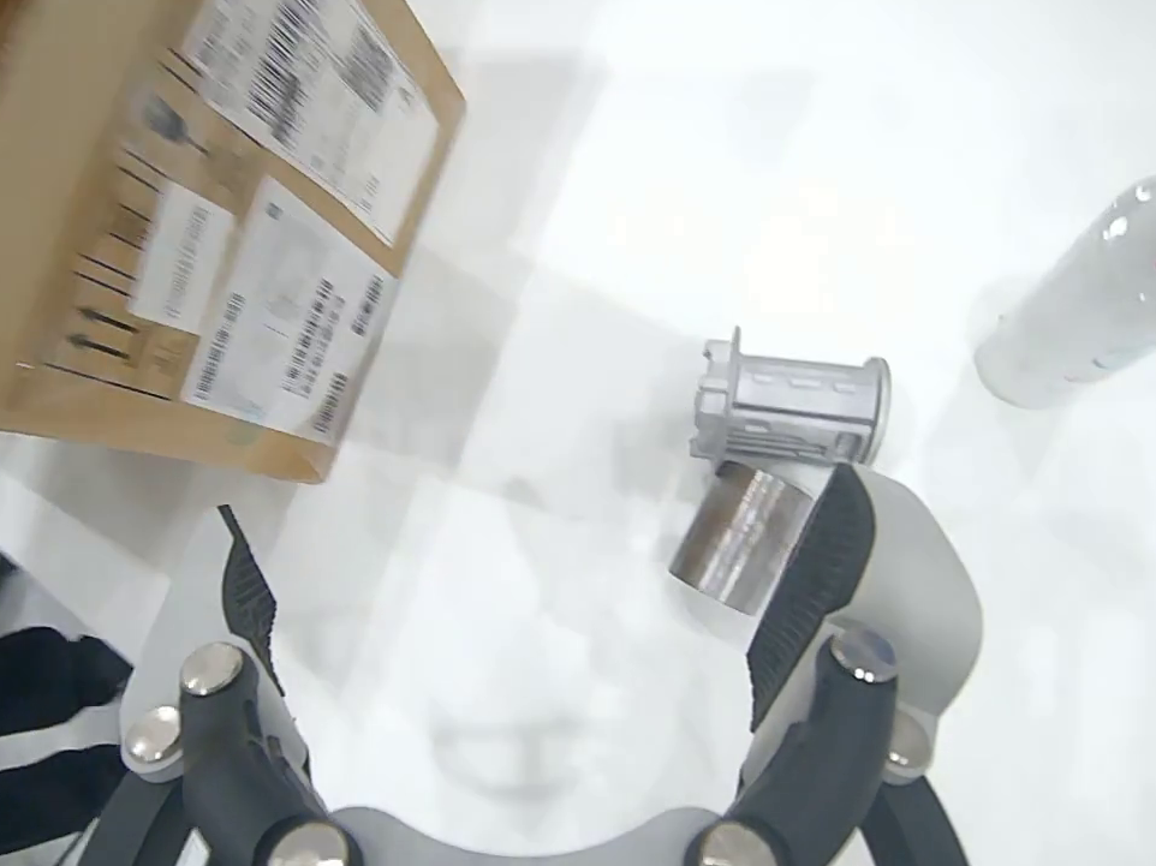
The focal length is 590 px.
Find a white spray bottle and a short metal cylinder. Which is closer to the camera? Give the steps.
White spray bottle: pixel (1121, 300), depth: about 14.1 cm
Short metal cylinder: pixel (731, 537), depth: about 22.3 cm
Depths: 14.1 < 22.3
Answer: white spray bottle
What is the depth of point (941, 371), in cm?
23.3
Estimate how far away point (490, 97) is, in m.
0.327
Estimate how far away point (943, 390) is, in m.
0.232
